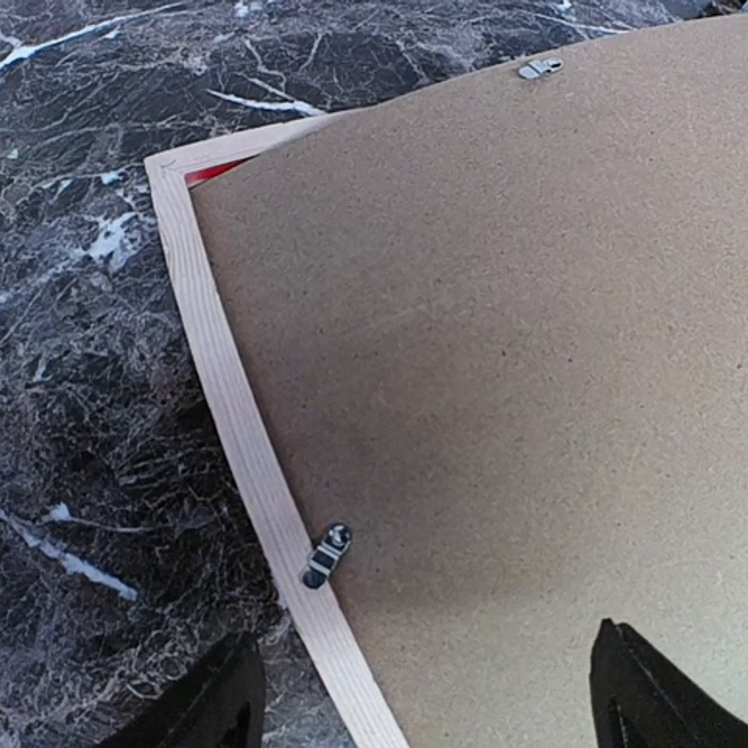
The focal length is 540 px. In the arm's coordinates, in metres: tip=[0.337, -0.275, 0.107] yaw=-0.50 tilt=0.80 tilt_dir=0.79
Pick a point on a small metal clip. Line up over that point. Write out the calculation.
Small metal clip: pixel (334, 544)
Where the gripper would land: (366, 619)
Offset right in the image ≈ -0.011 m
Offset up in the image ≈ 0.025 m
Image right, in the arm's axes = (cos(yaw), sin(yaw)) = (cos(-0.50), sin(-0.50)) = (0.878, -0.479)
Image up, in the arm's axes = (-sin(yaw), cos(yaw)) = (0.479, 0.878)
Move = offset right · image right + offset up · image up = -0.011 · (0.878, -0.479) + 0.025 · (0.479, 0.878) = (0.002, 0.027) m
Goal = tip + move = (0.337, -0.275) + (0.002, 0.027) = (0.339, -0.248) m
Distance to move = √(0.002² + 0.027²) = 0.027 m
Lined up before moving (within 0.02 m)? 0.027 ≥ 0.02, so no
